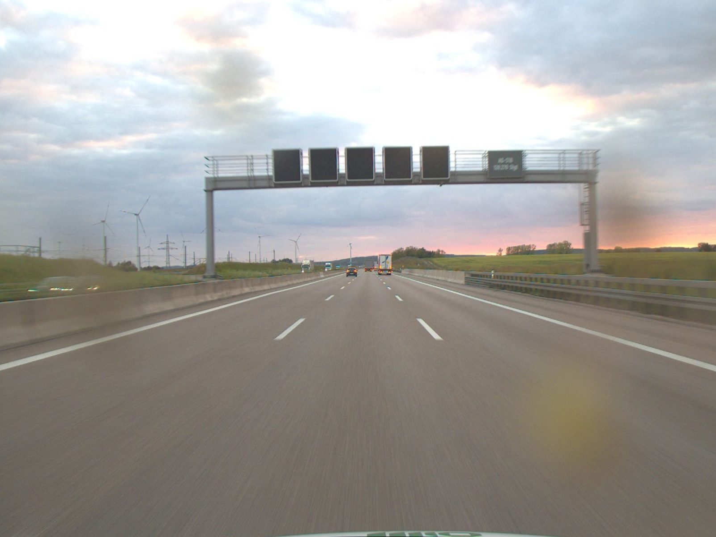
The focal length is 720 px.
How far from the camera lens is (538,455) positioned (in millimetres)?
6239

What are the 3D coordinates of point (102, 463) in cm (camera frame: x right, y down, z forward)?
(-211, 154, 609)

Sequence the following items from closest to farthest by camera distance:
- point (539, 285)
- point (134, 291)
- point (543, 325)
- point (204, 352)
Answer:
point (204, 352) → point (543, 325) → point (134, 291) → point (539, 285)

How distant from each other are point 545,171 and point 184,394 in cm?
3092

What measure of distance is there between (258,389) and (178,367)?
9.61 ft

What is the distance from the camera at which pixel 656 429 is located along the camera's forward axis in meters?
7.20

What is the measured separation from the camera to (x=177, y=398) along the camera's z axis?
30.0 ft

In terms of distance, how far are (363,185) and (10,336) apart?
2377cm

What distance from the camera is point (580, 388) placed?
386 inches

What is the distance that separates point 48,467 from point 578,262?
3890 centimetres

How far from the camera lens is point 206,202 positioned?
36.6 meters

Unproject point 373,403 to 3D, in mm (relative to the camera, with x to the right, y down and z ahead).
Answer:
(191, 1558, 8773)

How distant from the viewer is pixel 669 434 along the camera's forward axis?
6981 millimetres

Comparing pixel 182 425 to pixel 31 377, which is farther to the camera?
pixel 31 377

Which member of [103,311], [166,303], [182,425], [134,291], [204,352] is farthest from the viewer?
[166,303]

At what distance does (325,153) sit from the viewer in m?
36.1

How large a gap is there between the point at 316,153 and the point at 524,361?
2500 cm

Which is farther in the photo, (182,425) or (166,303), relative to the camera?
(166,303)

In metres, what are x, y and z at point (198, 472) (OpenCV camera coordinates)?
(-1.26, 1.54, 5.79)

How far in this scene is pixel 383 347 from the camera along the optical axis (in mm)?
15052

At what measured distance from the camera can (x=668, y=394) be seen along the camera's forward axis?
919 cm

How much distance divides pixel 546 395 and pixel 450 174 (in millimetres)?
27138
